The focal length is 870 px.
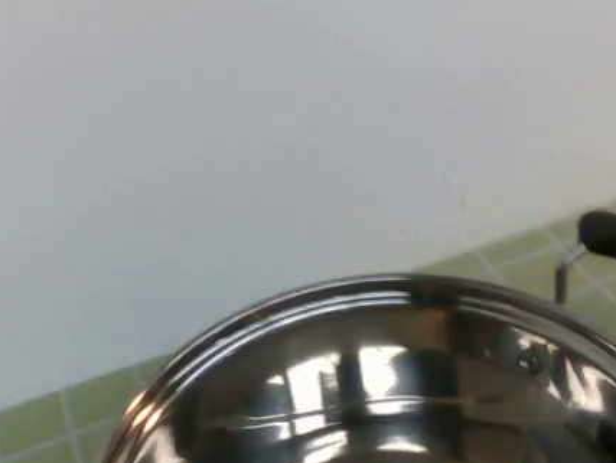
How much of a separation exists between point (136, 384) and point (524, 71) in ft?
1.067

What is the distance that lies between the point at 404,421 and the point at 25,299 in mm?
256

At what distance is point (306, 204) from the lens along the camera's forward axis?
1.858 ft

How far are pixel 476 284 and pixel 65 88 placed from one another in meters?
0.241

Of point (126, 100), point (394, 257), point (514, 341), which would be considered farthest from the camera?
point (394, 257)

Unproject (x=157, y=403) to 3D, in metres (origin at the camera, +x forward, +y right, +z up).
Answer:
(0.385, -0.067, -0.077)

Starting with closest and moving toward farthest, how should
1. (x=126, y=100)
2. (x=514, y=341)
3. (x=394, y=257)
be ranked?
1. (x=514, y=341)
2. (x=126, y=100)
3. (x=394, y=257)

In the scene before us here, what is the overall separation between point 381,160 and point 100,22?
206mm

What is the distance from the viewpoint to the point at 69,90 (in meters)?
0.469

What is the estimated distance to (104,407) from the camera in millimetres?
576

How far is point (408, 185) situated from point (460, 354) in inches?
7.73

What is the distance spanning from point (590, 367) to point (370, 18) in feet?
0.770

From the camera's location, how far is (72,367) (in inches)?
22.90

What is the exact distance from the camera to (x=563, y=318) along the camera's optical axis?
1.247ft

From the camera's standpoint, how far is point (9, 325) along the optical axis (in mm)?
548

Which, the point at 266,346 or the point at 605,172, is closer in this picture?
the point at 266,346

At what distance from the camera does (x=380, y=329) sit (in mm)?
417

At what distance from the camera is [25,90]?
461 mm

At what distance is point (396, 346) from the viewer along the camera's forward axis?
42.0 cm

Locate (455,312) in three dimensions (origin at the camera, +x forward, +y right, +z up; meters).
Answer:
(0.403, 0.067, -0.037)

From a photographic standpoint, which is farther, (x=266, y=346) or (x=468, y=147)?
(x=468, y=147)

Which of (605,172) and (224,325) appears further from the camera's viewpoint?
(605,172)

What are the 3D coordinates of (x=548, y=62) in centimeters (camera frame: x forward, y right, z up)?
(56.6, 15.0, 10.5)
